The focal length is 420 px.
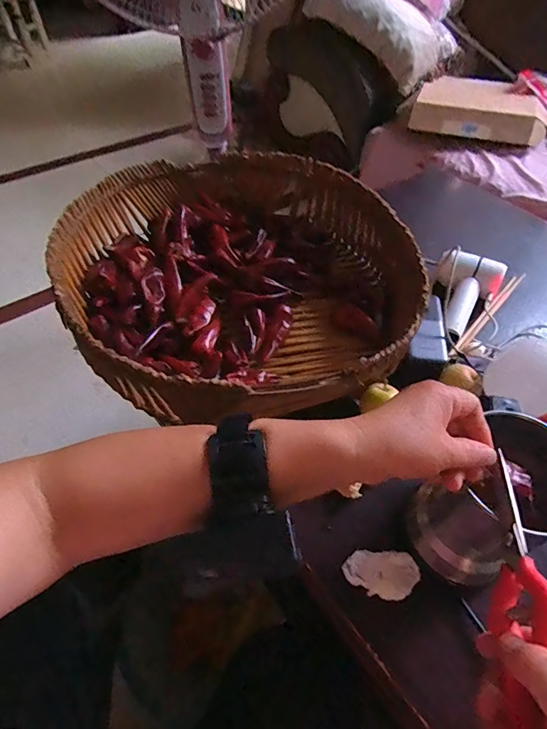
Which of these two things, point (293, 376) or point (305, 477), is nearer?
point (305, 477)

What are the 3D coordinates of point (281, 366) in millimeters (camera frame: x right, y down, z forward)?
(11, 2, 573)

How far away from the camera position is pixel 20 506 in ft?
0.776

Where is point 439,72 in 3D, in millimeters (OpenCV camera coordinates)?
(648, -1139, 1650)

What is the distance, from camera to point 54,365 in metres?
1.433

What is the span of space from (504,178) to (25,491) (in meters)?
1.510

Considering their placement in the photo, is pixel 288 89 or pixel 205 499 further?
pixel 288 89

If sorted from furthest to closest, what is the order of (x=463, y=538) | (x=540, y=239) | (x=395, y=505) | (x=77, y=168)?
(x=77, y=168) → (x=540, y=239) → (x=395, y=505) → (x=463, y=538)

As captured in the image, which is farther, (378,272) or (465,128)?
(465,128)

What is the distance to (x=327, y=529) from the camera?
1.542ft

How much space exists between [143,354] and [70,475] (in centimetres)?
30.8

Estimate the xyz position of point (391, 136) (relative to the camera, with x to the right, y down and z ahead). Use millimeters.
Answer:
(434, -838, 1550)

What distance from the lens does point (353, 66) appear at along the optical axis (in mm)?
1652

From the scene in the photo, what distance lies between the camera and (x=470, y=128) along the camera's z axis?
55.92 inches

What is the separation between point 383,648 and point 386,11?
194.3 centimetres

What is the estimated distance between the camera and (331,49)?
5.459ft

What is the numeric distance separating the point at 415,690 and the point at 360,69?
192.2 cm

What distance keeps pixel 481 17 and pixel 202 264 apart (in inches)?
87.01

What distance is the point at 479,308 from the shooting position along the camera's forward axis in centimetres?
65.6

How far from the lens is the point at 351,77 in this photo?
1.674m

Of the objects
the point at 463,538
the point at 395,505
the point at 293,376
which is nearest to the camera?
the point at 463,538

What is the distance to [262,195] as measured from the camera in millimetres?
754

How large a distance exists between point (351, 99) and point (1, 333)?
159.7cm
